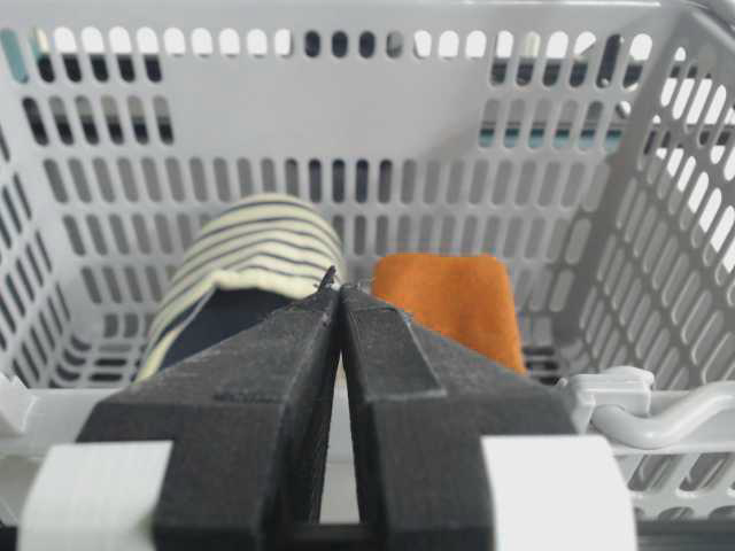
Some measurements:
Please report the distance between the lens and the orange cloth. Give it in cm. Leave out the unit. -> 42.2
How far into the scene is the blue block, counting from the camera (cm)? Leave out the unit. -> not in the image
